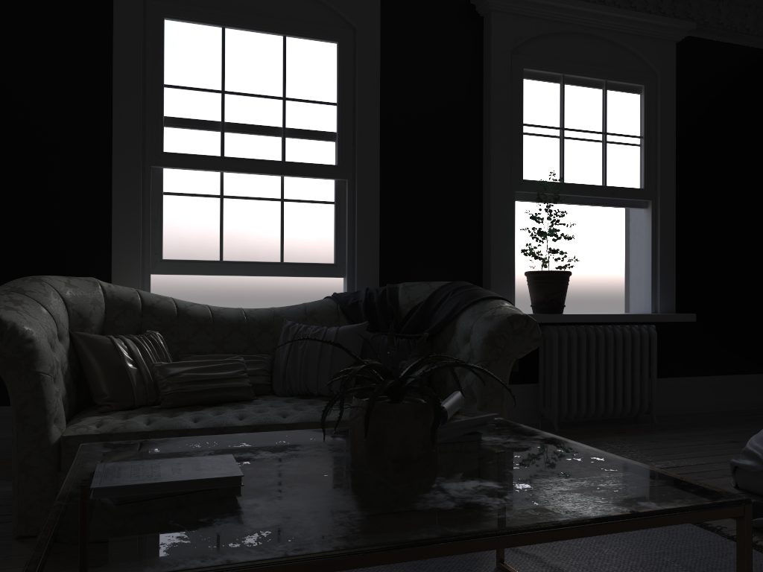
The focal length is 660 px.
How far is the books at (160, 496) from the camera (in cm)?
154.6
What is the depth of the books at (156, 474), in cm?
148.4
